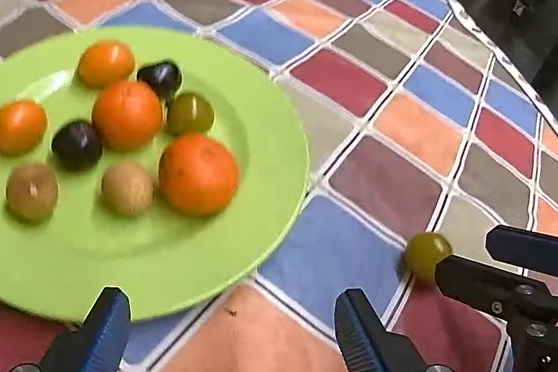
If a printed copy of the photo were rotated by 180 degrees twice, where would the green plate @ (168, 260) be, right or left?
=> Left.
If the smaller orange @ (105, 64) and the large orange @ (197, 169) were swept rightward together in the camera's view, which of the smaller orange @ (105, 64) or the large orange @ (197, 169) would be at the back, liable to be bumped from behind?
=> The smaller orange.
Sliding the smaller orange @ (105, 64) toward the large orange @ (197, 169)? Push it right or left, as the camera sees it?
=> Right.
